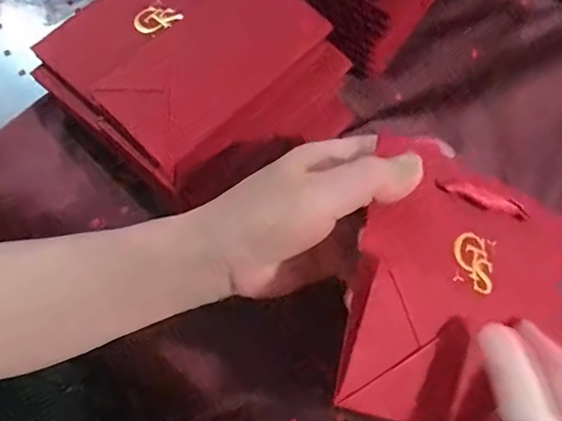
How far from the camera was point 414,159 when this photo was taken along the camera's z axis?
0.237 m

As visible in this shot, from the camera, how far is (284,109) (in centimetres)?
30.5

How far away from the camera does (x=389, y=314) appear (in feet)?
0.726

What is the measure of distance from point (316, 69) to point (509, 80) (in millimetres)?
161

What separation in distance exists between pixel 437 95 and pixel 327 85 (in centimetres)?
9.6

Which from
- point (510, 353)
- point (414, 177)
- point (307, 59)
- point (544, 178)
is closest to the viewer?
point (510, 353)

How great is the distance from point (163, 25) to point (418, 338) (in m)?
0.242

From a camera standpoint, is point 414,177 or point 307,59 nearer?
point 414,177

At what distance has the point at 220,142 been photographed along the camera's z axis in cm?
28.6

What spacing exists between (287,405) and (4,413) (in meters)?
0.226

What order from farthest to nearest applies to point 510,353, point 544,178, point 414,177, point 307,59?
point 544,178, point 307,59, point 414,177, point 510,353

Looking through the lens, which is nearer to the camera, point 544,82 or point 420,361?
point 420,361

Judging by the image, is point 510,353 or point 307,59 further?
point 307,59

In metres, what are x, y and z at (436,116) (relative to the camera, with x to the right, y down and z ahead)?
(0.112, -0.067, 0.363)

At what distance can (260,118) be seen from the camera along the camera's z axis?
0.964 feet

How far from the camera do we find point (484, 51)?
38.7 centimetres

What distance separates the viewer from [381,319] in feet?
0.718

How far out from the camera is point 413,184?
9.46 inches

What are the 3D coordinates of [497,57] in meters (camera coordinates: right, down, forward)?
(0.165, -0.116, 0.385)

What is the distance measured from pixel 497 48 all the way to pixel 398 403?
293 millimetres

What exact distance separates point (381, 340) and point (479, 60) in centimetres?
26.1

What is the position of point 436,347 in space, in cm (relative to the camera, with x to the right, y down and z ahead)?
(7.3, 6.4, 23.0)

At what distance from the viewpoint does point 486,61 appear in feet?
1.262
